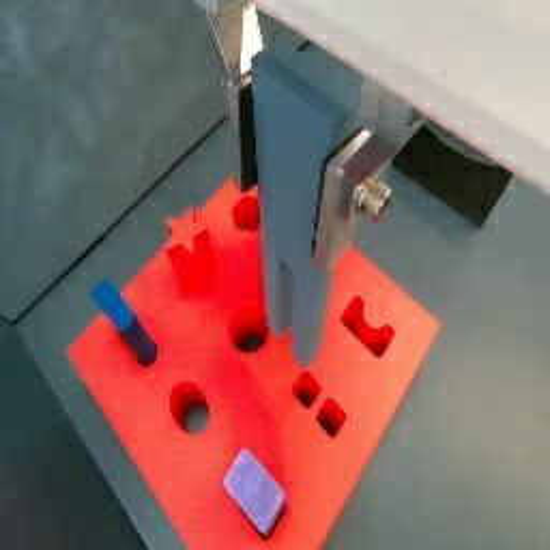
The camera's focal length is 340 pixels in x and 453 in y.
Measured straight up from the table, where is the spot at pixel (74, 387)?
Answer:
about 0.0cm
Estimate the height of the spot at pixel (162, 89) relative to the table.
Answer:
about 5.4cm
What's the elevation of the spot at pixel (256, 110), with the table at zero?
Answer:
about 23.2cm
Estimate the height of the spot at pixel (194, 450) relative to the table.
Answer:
about 5.0cm
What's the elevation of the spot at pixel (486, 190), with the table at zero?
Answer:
about 3.8cm
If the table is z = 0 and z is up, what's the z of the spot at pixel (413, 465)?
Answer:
about 0.0cm
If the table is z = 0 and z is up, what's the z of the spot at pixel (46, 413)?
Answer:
about 2.3cm
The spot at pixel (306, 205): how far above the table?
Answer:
about 20.5cm
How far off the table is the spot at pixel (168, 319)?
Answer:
about 5.0cm
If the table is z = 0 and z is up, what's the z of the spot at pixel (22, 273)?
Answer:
about 2.3cm
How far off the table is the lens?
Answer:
about 31.7cm
